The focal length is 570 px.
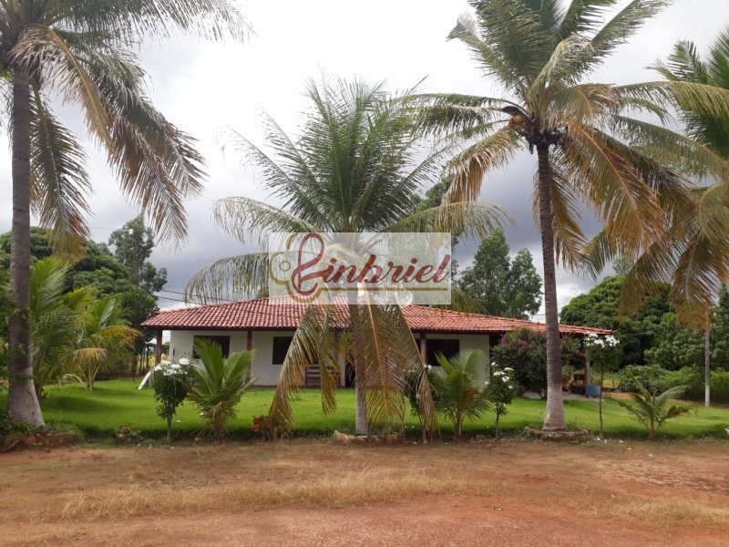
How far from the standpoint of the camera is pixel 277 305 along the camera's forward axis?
21.2 m

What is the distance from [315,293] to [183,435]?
142 inches

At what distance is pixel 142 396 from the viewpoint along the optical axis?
14828mm

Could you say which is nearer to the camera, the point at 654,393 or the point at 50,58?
the point at 50,58

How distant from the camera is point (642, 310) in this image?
2594cm

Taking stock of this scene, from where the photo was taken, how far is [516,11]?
10359mm

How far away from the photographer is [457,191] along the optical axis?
10.7 meters

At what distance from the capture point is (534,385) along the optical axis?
16844mm

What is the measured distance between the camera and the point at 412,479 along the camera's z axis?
7.04 m

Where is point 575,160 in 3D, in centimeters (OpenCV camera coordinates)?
(378, -202, 1030)

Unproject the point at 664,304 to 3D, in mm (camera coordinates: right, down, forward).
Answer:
(13736, 1438, 26281)

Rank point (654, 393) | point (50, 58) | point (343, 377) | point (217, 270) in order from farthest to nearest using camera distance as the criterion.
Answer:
point (343, 377) > point (654, 393) > point (217, 270) > point (50, 58)

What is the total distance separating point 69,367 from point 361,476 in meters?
7.28

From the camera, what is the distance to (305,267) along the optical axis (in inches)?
383

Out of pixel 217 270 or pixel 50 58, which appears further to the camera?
pixel 217 270

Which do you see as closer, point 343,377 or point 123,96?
point 123,96

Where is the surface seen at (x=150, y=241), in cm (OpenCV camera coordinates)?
(-1083, -164, 2912)

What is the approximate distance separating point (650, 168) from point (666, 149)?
2.13 feet

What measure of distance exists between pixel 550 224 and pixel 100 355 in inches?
360

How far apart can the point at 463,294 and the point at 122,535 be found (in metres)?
7.08

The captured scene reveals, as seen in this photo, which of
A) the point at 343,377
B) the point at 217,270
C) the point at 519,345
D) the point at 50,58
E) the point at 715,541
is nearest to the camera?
the point at 715,541

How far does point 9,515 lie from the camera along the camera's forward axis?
17.3ft

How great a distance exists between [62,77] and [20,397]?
5118 mm
